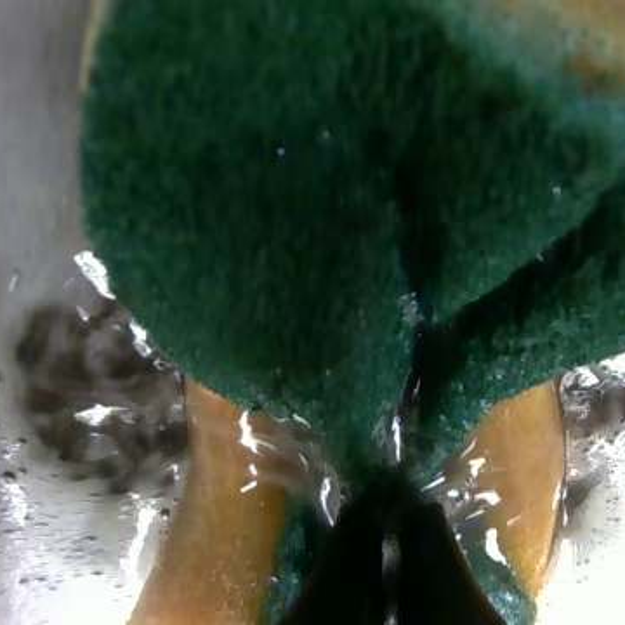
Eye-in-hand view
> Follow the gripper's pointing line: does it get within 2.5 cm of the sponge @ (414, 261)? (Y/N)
N
